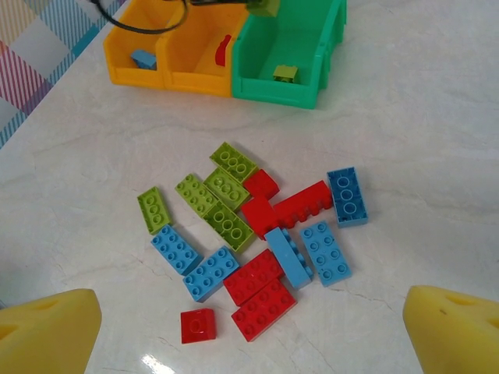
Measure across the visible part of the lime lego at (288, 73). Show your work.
Actual size ~ 3.3 cm
Endpoints: (274, 72), (297, 75)
Size in pixels = sqrt((297 - 274)**2 + (75 - 72)**2) = 23 px
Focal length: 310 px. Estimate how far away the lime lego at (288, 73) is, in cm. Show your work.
Distance from the camera = focal length * actual size / size in pixels = 310 * 3.3 / 23 = 44.5 cm
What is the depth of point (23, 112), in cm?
65.7
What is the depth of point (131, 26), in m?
0.51
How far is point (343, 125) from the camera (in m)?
0.40
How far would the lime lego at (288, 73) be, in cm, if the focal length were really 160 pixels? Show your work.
Distance from the camera = focal length * actual size / size in pixels = 160 * 3.3 / 23 = 23.0 cm
